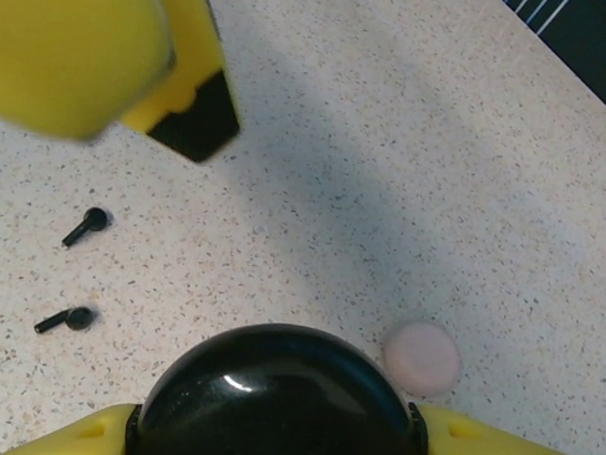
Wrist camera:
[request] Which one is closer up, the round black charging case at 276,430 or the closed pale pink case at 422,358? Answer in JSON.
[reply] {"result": "round black charging case"}
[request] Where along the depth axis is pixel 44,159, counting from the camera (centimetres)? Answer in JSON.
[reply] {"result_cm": 32.6}
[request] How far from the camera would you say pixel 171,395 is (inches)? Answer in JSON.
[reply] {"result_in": 2.9}
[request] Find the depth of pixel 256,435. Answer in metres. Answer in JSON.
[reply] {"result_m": 0.071}
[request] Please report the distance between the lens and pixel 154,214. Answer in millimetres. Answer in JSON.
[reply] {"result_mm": 329}
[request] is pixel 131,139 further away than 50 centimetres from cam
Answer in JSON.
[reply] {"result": false}
